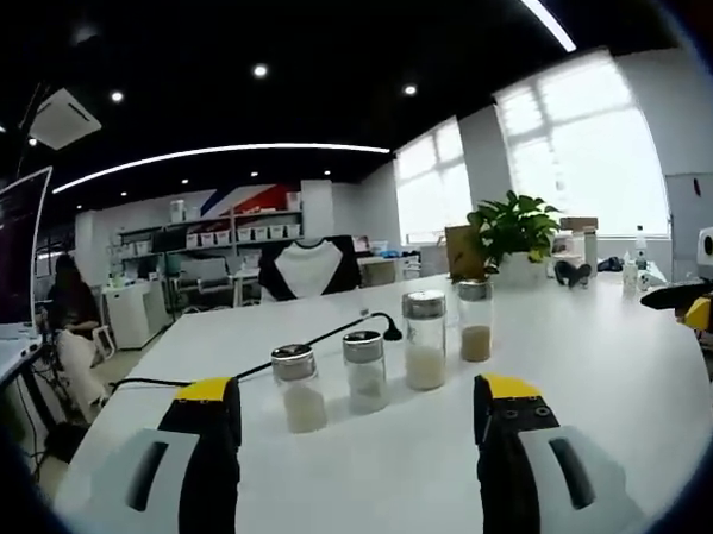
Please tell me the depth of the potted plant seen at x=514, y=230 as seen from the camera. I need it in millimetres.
782 mm
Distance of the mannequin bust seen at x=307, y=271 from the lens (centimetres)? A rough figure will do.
113 cm
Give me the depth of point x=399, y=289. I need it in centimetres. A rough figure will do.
103 cm
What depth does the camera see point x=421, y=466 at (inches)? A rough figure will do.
6 in
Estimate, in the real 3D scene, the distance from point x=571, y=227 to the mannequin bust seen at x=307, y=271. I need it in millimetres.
1730 mm
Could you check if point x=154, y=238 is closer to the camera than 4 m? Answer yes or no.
yes
